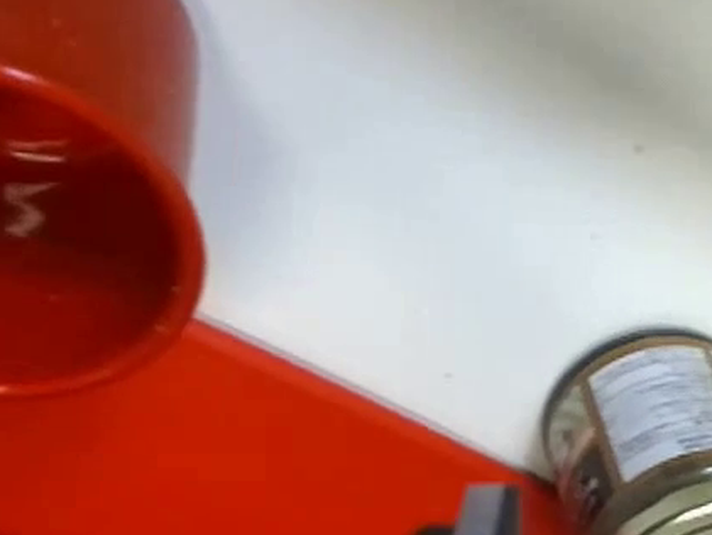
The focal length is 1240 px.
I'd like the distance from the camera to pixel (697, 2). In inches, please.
The camera is 13.4 inches from pixel (697, 2).
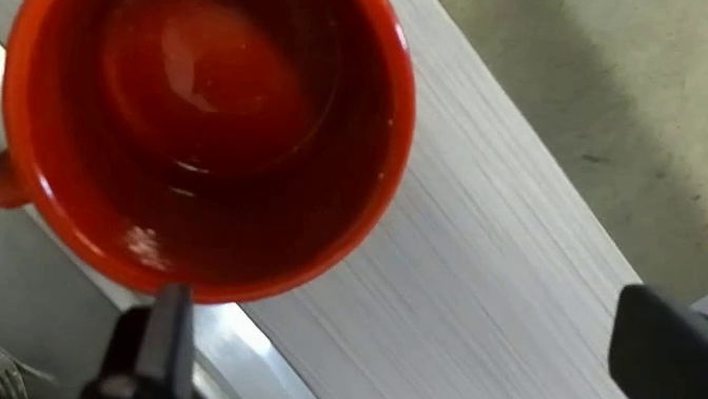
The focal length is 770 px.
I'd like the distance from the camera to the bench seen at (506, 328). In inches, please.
The camera is 10.7 inches from the bench seen at (506, 328).
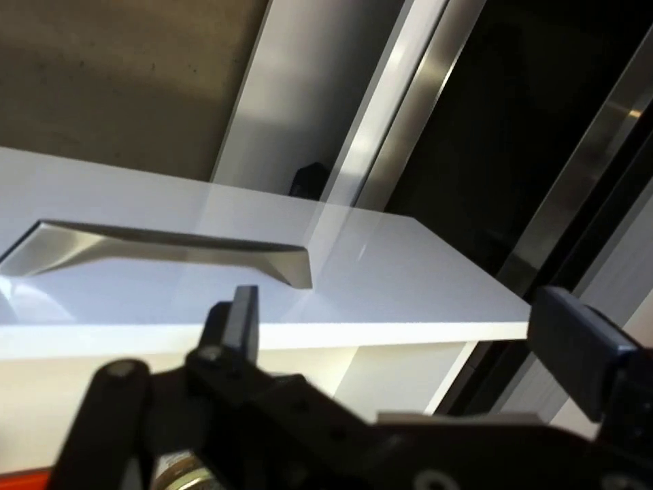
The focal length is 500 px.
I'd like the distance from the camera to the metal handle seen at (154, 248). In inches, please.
The camera is 10.2 inches from the metal handle seen at (154, 248).
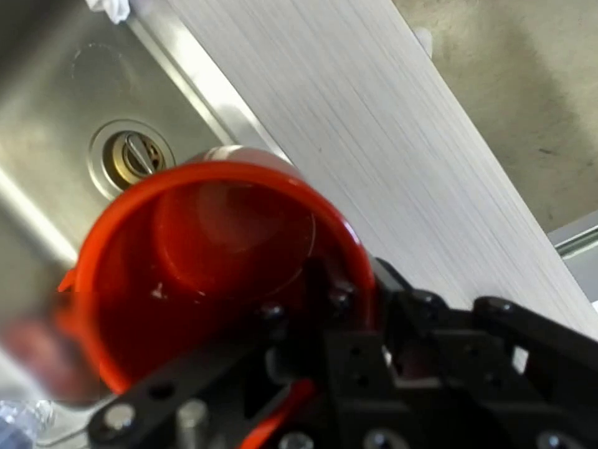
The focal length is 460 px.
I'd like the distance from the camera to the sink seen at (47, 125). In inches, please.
The camera is 21.2 inches from the sink seen at (47, 125).
